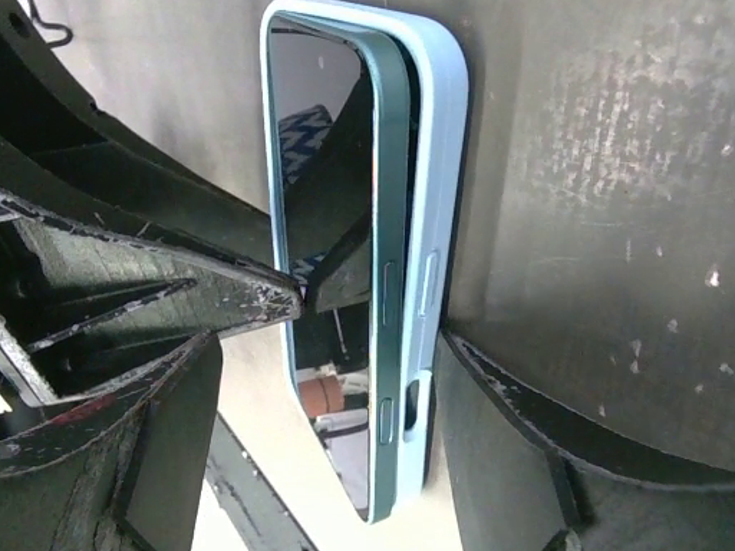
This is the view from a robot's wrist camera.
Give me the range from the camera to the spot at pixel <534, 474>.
Approx. 78 mm
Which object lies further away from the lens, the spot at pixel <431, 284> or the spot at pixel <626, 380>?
The spot at pixel <431, 284>
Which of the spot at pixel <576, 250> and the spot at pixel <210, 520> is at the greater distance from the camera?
The spot at pixel <210, 520>
